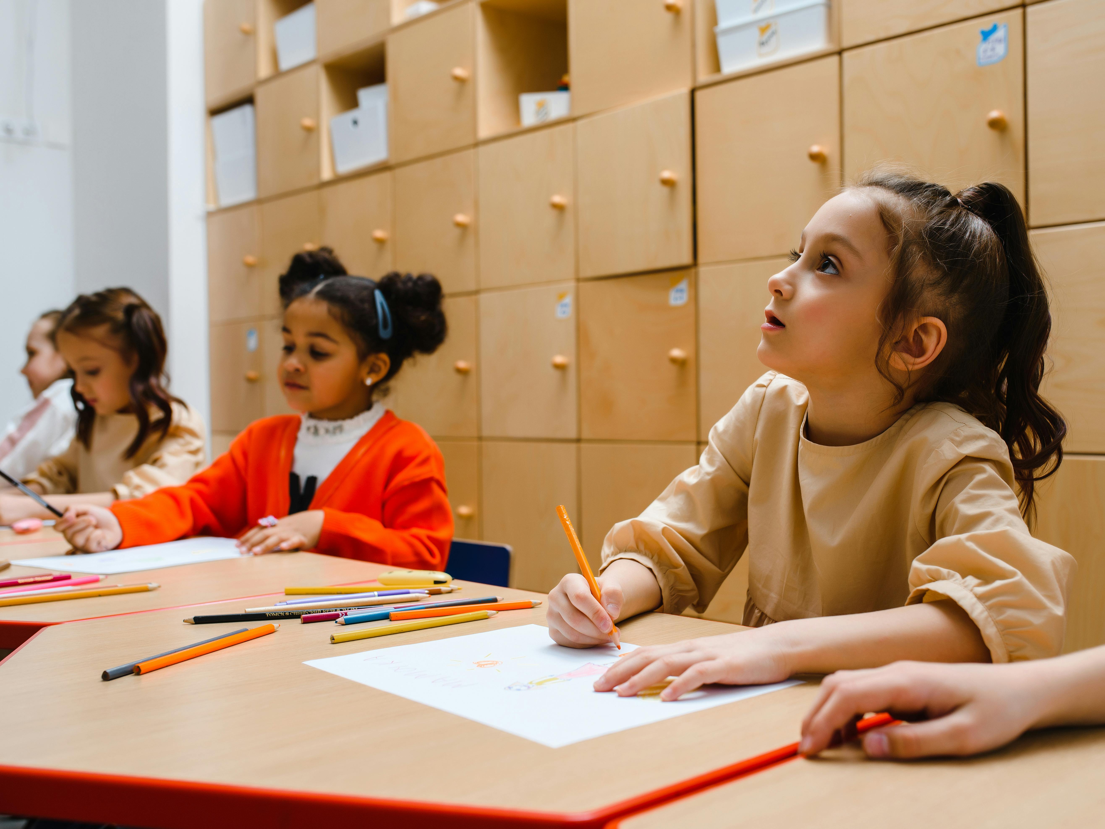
the orange colored pencil at x=463, y=609/the girl in orange cardigan closer to camera:
the orange colored pencil
width of the orange colored pencil at x=463, y=609:
7 mm
width across the colored pencil at x=409, y=626:
6 mm
sensor-to-white paper sheet at x=522, y=684 distance:
935 mm
